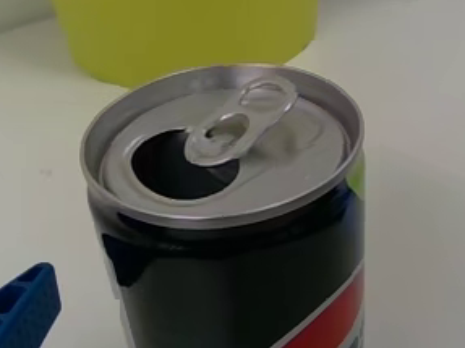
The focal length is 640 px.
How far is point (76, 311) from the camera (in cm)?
21.9
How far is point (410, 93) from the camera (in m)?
0.34
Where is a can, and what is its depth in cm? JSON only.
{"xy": [237, 303], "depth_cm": 10.5}
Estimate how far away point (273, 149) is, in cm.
11.7
